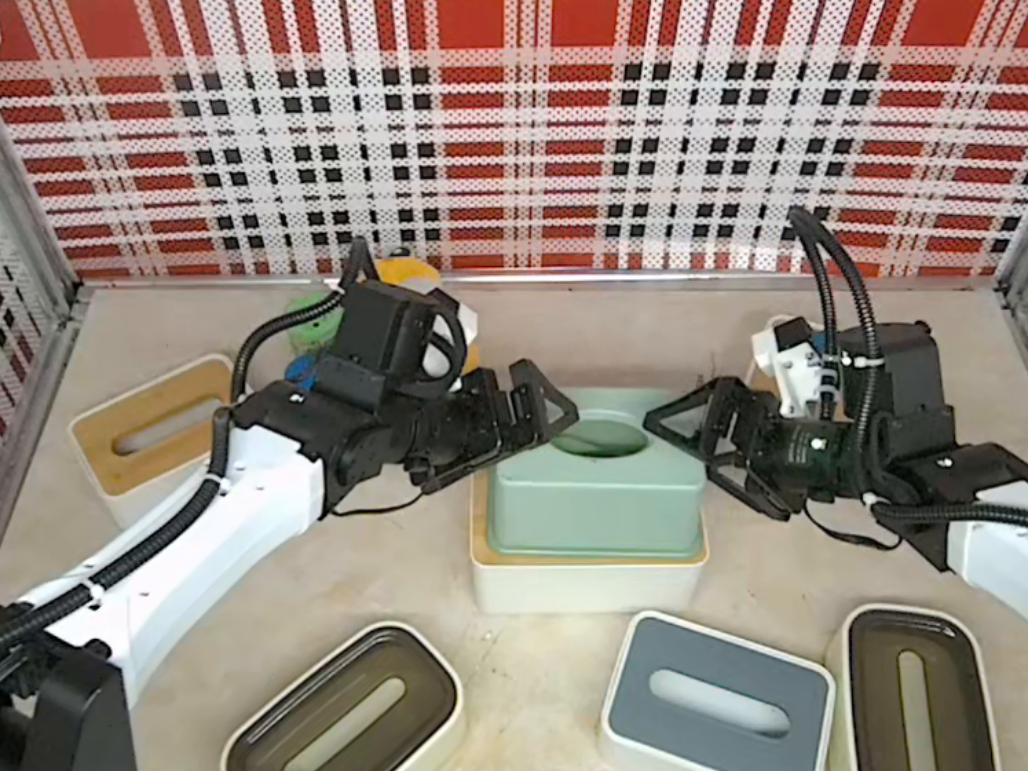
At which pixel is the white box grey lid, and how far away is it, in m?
(691, 712), 0.874 m
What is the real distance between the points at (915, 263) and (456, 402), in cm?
76.3
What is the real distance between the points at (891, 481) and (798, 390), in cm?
15.0
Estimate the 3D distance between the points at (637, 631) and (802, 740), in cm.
15.8
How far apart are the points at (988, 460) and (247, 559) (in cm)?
46.1
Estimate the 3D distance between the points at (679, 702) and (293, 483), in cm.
45.3
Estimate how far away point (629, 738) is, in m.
0.822
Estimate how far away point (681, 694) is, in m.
0.868
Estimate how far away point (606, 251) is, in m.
1.280
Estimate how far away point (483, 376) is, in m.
0.747
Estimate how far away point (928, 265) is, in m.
1.262
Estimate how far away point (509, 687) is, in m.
0.918
